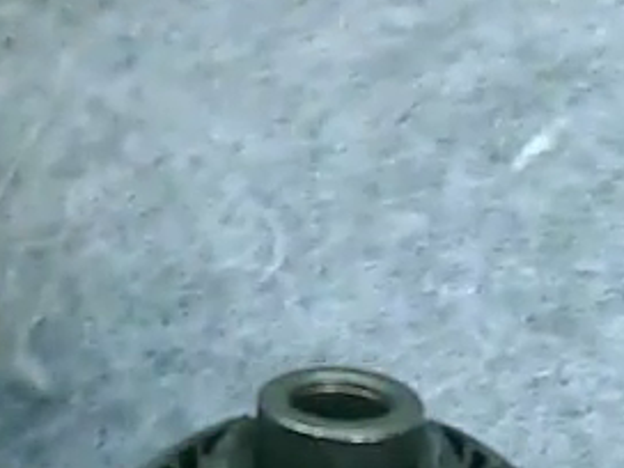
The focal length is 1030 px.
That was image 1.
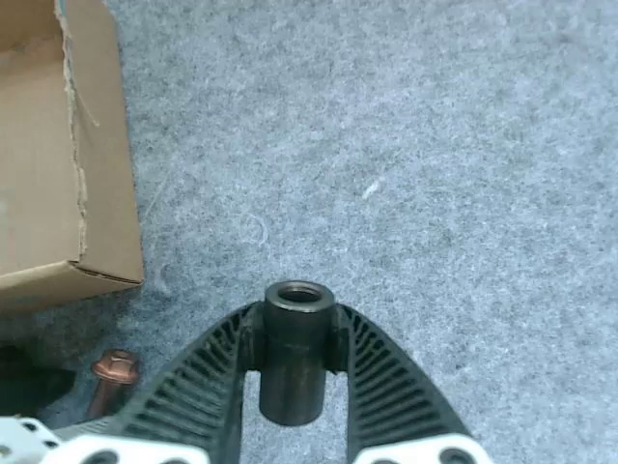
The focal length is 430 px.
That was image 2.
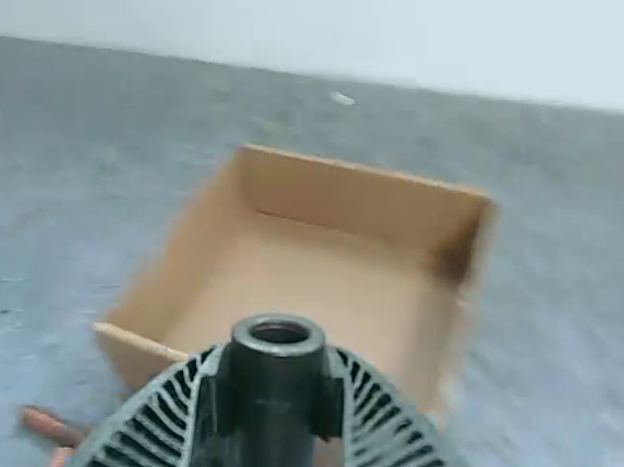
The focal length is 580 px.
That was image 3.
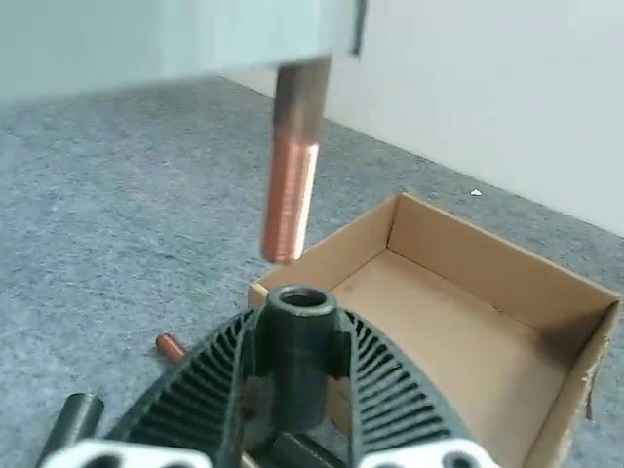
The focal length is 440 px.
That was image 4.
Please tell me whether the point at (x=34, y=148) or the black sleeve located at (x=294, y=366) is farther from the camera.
The point at (x=34, y=148).
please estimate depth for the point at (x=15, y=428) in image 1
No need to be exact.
21 cm.
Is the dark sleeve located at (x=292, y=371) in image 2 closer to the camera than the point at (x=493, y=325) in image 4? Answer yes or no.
Yes.
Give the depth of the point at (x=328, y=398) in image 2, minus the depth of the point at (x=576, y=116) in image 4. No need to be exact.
-20 cm.
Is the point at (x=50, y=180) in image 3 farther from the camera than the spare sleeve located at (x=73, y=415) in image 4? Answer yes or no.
Yes.
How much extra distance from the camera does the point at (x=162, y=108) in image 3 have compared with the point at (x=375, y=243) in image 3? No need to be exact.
13 cm.
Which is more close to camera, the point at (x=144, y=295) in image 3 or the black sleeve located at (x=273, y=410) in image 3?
The black sleeve located at (x=273, y=410) in image 3.
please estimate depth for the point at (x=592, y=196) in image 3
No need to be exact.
37 cm.
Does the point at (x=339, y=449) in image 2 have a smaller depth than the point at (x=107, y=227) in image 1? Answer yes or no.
Yes.
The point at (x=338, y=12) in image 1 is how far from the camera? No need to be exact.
22 cm.
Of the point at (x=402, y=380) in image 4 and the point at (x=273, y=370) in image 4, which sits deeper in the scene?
The point at (x=273, y=370) in image 4.
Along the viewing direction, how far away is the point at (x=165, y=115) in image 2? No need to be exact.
23 cm.
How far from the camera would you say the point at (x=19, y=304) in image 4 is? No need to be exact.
27 cm.
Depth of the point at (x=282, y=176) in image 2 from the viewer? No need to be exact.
21 cm.
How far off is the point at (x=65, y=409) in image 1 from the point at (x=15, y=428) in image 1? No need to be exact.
1 cm.
